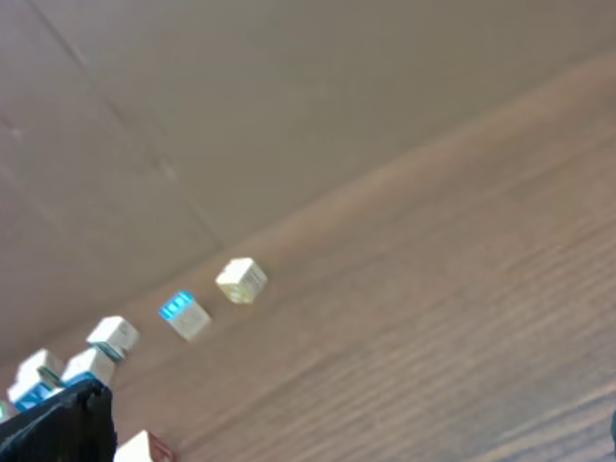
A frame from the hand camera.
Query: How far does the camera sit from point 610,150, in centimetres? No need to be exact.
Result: 38 centimetres.
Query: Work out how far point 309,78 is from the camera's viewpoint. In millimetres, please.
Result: 527 millimetres.
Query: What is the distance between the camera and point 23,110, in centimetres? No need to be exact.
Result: 53 centimetres.
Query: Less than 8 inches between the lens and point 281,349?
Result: No.
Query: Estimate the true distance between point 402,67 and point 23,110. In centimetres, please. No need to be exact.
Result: 38 centimetres.
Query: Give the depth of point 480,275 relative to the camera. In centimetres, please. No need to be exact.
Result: 35 centimetres.
